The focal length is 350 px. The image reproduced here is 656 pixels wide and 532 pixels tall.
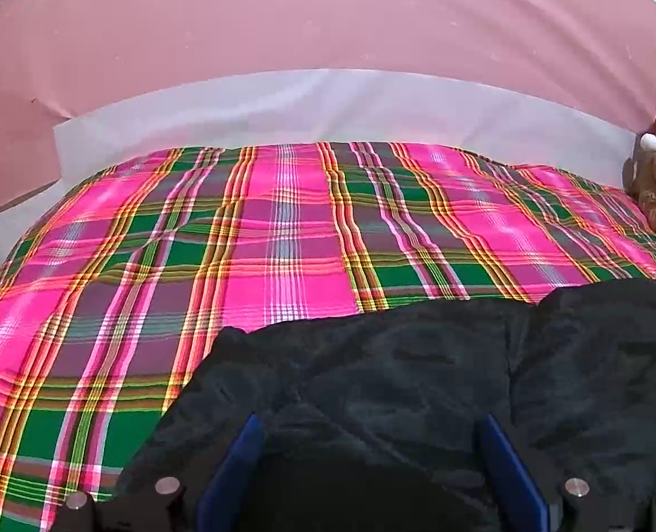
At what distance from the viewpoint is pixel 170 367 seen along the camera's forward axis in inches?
7.88

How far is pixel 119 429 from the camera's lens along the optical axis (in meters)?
0.155

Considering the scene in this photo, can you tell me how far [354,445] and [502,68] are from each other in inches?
29.30

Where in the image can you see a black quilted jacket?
(544, 376)

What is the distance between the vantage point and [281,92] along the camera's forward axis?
0.585 m

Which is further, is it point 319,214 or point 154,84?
point 154,84

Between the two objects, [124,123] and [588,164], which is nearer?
[124,123]

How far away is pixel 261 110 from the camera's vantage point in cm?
59.9

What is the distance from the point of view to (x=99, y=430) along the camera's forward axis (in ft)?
0.499

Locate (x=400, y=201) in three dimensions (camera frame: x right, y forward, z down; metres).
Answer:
(0.091, 0.434, -0.085)

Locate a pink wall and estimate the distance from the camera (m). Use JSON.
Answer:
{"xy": [319, 28], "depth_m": 0.524}

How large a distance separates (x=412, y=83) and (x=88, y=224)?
0.585m

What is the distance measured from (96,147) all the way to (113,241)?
1.382 ft

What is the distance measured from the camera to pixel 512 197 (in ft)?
1.593

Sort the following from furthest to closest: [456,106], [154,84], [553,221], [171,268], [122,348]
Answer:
[456,106], [154,84], [553,221], [171,268], [122,348]

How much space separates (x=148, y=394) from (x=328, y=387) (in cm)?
12.8

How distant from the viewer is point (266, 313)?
9.84 inches

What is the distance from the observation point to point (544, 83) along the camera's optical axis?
57.1 cm

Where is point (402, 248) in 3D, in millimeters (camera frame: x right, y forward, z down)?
(74, 340, -18)
